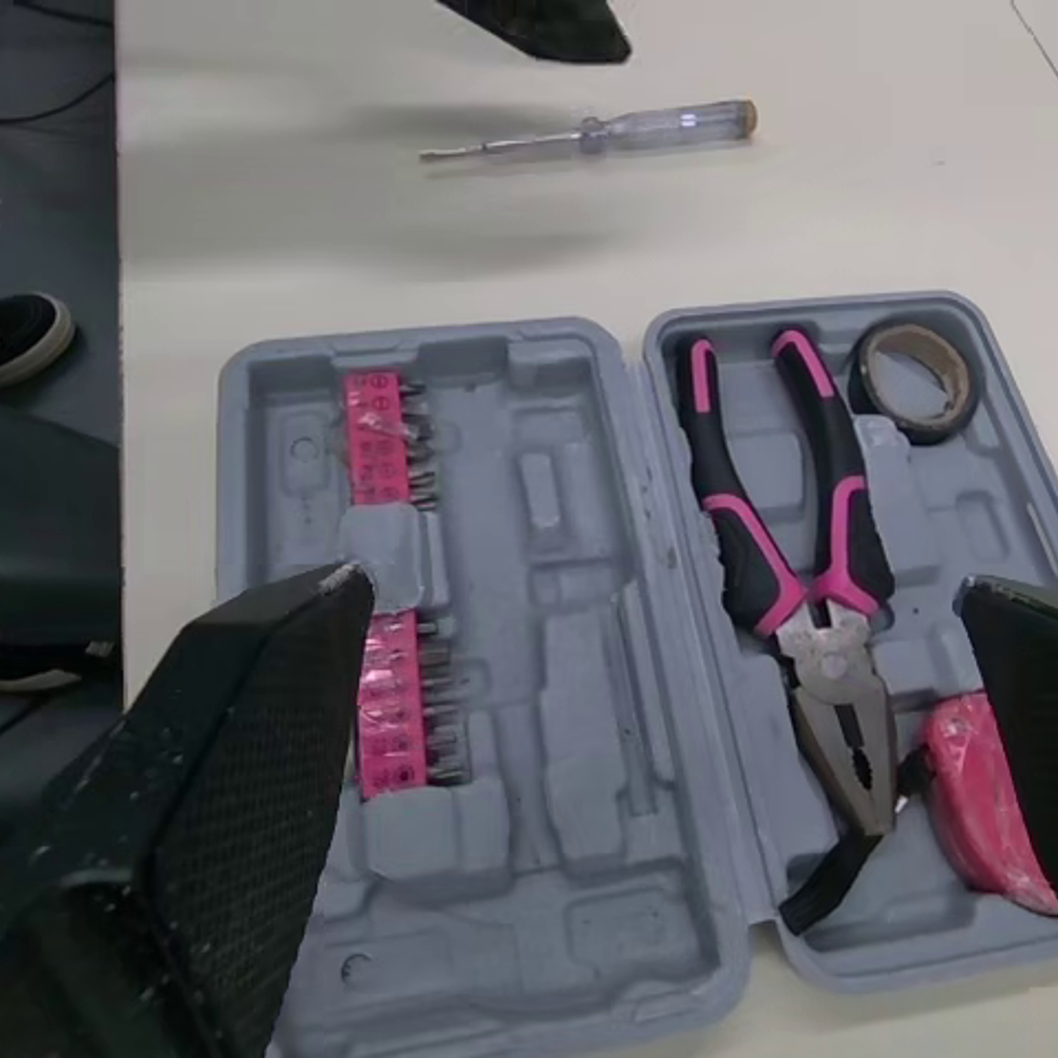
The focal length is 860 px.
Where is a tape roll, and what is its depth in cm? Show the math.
Pixel: (918, 342)
Opposite edges: (856, 351), (972, 414)
Apparent size = sqrt((972 - 856)^2 + (414 - 351)^2) = 132 px
Real size ≈ 4.4 cm
Depth = focal length * real size / apparent size = 860 * 4.4 / 132 = 28.7 cm
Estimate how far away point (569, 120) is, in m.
0.341
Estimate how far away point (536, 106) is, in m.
0.342
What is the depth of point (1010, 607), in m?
0.090
